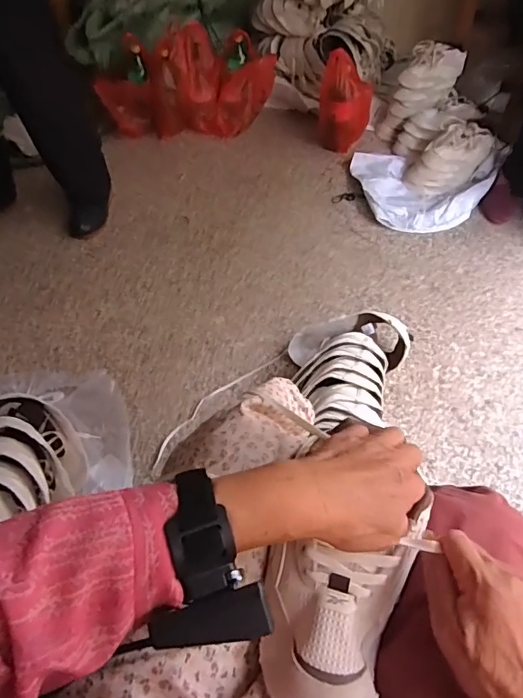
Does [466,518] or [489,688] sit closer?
[489,688]

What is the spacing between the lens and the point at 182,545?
267 mm

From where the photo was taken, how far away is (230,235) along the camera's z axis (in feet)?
4.221

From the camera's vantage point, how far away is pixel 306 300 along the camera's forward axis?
1158 millimetres

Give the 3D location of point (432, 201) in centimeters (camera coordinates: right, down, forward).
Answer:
(47.9, -41.3, 135.3)

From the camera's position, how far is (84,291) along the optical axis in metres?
1.142

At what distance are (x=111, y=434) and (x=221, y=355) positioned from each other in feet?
0.916

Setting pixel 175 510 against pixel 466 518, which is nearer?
pixel 175 510

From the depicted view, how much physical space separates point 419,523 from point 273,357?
2.237ft

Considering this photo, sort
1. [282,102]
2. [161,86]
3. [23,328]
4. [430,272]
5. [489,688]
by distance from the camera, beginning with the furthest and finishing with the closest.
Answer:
[282,102] > [161,86] > [430,272] > [23,328] > [489,688]

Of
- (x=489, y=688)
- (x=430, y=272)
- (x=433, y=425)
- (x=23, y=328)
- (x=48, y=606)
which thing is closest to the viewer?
(x=48, y=606)

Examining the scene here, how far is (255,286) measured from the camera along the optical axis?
1177 millimetres

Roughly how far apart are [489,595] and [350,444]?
129 millimetres

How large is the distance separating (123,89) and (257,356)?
1.024 meters

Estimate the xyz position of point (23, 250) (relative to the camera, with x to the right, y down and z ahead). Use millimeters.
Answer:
(-604, -249, 1224)

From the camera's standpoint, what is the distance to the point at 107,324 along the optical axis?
1.081 meters

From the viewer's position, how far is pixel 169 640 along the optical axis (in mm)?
277

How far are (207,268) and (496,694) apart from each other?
102.6 centimetres

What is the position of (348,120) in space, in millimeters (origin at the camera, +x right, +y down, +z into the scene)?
(263, -693, 1463)

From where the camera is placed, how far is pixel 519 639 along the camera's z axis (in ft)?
1.019

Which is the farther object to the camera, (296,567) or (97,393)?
(97,393)

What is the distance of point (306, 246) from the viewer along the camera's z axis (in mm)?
1270

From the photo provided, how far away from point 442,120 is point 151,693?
1.551m
